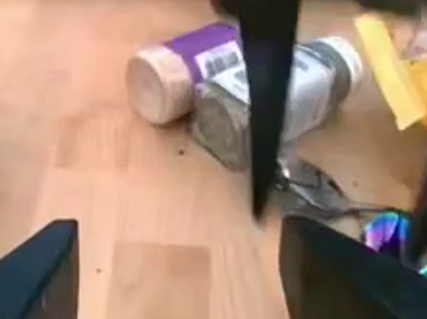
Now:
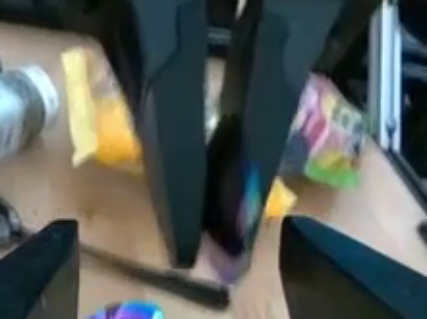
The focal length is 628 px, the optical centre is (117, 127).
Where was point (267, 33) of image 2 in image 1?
moved
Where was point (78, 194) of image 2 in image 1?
[392, 163]
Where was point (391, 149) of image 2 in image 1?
out of view
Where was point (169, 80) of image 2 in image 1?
moved
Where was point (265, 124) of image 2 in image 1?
moved
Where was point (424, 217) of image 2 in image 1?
out of view
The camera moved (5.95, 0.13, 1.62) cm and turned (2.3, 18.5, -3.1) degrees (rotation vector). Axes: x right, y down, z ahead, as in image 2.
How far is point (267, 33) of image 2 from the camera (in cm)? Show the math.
Same point in image 1: it moved, so can't triangulate
Depth: about 12.7 cm
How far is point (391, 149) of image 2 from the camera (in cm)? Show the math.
Same point in image 1: out of view, so can't triangulate
Depth: about 52.3 cm
